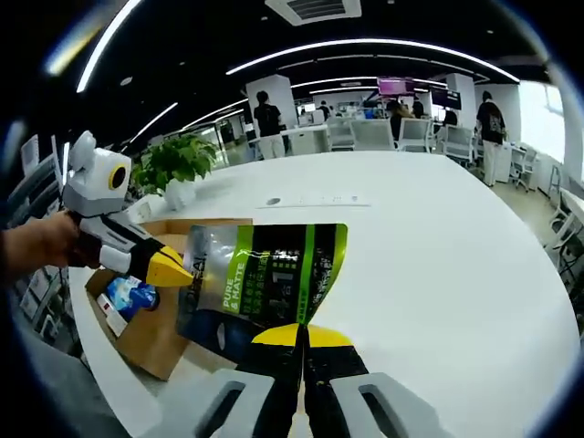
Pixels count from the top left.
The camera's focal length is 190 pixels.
Tell me if the open cardboard shoe box located at (151, 333) is beyond 300mm from the camera. (Y/N) N.
Tell me if the white table located at (438, 246) is beyond 460mm from the camera. (Y/N) N.
Tell me if the potted plant located at (173, 169) is beyond 1000mm from the camera. (Y/N) N.
